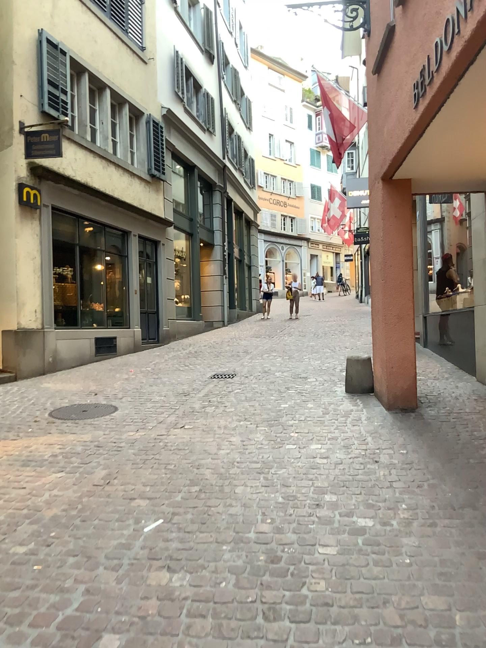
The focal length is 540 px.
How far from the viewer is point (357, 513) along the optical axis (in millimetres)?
2957

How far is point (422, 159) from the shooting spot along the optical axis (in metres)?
4.51

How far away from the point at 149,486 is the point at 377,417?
2278 millimetres

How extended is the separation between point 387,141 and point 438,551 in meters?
3.30

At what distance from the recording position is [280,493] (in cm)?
329

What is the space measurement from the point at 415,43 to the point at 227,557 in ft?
11.0

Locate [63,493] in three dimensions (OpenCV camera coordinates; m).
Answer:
(-1.16, 1.15, 3.52)

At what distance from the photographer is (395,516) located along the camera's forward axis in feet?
9.51

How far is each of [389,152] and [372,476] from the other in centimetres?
264

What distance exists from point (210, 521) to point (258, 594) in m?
0.76

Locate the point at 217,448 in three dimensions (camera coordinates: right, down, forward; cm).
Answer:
(-19, 105, 431)

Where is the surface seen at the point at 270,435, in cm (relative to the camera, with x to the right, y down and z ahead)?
(25, 101, 458)

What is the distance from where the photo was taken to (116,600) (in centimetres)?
227

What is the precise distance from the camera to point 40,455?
14.4 feet

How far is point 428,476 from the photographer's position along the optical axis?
344 cm

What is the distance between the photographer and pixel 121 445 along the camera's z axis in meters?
4.53

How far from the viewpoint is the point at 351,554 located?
253 centimetres
